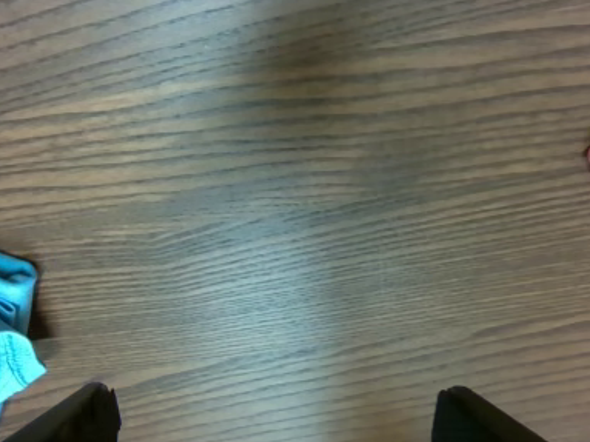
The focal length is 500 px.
what depth is point <298, 259> at
Approx. 0.266 m
Point <566, 305> and point <241, 139>: which of them is farther from the lens?
Point <566, 305>
Let me know whether point <164, 284> is farther from the camera than 0.16 m.
Yes
